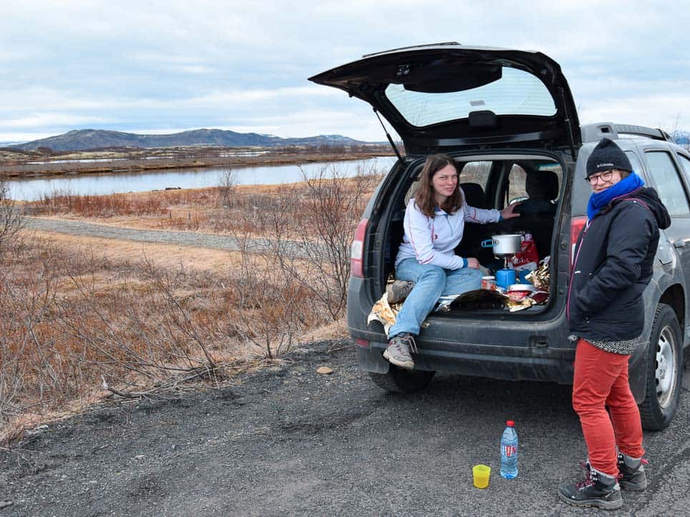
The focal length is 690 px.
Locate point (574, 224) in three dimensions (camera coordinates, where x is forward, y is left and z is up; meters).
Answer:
(3.58, -1.21, 0.18)

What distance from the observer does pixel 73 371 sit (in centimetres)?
589

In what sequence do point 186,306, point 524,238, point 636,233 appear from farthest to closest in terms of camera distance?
1. point 186,306
2. point 524,238
3. point 636,233

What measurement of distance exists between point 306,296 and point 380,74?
4576 mm

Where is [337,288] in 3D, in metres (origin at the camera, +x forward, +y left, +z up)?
(8.84, 0.09, -0.38)

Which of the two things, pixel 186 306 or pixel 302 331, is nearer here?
pixel 302 331

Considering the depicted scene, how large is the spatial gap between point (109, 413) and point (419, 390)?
2.13m

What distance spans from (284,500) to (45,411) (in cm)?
229

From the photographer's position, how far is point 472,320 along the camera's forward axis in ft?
12.7

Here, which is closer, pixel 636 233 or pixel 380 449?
pixel 636 233

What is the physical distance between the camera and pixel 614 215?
2.97m

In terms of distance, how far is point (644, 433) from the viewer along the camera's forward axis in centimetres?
391

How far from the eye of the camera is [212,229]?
1974cm

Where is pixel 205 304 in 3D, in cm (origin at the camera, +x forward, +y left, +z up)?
(976, 196, -65)

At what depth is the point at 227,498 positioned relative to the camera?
339cm

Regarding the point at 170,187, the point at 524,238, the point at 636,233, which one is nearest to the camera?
the point at 636,233

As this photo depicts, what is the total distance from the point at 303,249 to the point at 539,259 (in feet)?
29.7

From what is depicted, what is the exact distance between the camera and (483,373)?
381 cm

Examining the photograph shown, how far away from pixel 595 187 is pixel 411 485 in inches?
67.1

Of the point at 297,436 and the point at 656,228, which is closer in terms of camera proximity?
the point at 656,228

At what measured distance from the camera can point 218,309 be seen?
29.7 feet

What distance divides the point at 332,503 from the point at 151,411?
194 centimetres

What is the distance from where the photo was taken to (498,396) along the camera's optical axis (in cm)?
469
